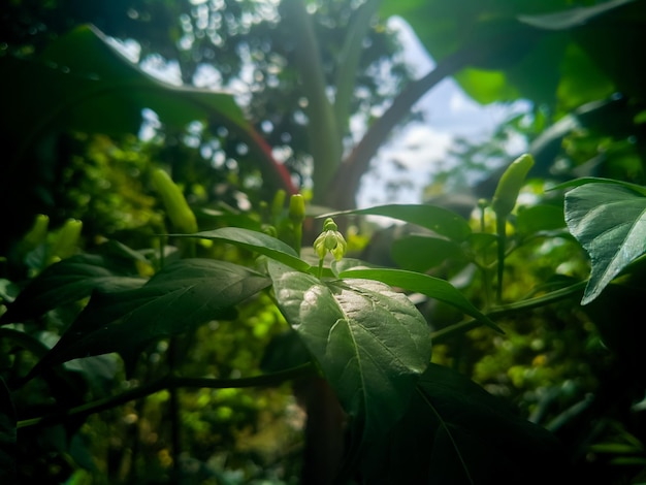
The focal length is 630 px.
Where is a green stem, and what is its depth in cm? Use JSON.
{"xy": [168, 386], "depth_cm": 22.0}
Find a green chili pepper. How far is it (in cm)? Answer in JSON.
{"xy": [508, 205], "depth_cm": 24.9}
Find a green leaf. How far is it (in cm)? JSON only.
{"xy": [158, 309], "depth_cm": 17.9}
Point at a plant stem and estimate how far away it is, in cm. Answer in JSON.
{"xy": [509, 310], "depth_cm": 23.1}
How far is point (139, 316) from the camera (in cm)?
17.6
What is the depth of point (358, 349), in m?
0.152
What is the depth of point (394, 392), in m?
0.146
